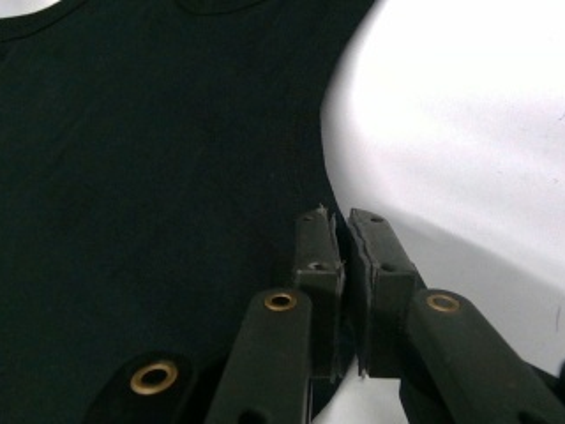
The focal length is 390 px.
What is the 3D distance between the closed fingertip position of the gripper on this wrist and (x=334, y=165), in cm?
4.3

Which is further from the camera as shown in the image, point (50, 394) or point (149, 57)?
point (149, 57)

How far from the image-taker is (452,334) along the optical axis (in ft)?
0.196

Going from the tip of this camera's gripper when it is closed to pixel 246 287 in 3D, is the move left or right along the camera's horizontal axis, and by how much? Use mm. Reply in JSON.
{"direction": "left", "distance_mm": 25}

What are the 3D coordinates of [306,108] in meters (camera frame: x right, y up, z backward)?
(0.010, 0.043, -0.161)

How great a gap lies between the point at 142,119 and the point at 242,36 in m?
0.066

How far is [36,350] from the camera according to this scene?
0.161 m

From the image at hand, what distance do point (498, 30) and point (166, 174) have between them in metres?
0.148

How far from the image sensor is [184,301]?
0.432ft

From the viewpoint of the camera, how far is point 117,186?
18.2 centimetres

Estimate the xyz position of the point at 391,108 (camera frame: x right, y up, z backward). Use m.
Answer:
(0.042, 0.040, -0.147)

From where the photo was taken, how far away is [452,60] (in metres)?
0.146

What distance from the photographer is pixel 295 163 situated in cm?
14.9

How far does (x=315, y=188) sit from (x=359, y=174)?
17mm

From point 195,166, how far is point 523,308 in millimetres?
132

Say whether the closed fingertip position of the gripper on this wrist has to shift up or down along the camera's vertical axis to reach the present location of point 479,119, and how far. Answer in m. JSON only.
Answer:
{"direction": "up", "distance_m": 0.039}

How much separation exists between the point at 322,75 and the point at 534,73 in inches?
3.15

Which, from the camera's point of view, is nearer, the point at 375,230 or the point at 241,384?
the point at 241,384

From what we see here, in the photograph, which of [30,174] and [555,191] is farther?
[30,174]

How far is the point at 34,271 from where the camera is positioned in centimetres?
17.9

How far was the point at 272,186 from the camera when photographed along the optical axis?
0.473ft

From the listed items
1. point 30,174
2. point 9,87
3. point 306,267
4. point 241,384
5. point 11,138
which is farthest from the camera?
point 9,87

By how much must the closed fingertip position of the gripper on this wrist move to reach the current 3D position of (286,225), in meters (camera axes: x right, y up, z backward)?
(-0.012, 0.002, -0.017)

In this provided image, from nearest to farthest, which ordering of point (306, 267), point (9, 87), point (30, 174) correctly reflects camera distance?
point (306, 267) → point (30, 174) → point (9, 87)

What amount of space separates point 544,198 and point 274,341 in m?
0.100

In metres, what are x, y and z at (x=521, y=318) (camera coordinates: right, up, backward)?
(0.067, -0.030, -0.103)

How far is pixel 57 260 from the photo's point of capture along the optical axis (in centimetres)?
17.6
